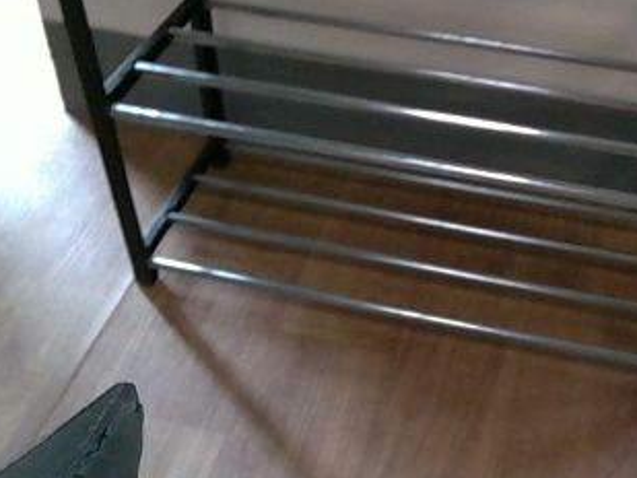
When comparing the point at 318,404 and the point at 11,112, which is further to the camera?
the point at 11,112

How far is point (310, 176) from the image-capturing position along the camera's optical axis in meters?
0.89

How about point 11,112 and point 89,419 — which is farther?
point 11,112

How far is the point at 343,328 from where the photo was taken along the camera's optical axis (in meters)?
0.73

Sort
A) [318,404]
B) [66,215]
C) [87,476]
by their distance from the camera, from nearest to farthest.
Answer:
[87,476] < [318,404] < [66,215]

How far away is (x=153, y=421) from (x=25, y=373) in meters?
0.12

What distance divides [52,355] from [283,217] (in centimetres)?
25.4

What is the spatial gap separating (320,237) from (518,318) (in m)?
0.21

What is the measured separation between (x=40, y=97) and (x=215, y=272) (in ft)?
1.29

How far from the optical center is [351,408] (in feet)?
2.19

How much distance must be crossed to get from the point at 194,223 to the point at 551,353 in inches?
14.30

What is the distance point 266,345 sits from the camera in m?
0.72

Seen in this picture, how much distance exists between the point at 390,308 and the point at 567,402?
6.83 inches

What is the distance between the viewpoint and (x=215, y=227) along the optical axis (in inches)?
32.08

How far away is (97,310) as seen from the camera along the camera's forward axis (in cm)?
75.9

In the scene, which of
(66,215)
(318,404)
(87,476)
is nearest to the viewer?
(87,476)

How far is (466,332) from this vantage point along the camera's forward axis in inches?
28.11

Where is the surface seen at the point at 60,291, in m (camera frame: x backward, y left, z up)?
(-0.778, 0.231, -0.048)

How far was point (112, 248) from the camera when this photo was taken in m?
0.82

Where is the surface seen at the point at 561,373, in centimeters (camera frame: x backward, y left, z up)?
(-67.9, -20.6, -11.5)

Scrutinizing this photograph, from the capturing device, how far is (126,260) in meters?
0.80

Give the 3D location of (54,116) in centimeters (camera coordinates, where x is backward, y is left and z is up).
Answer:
(-98.9, 30.2, 14.2)

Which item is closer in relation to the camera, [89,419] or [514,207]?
[89,419]
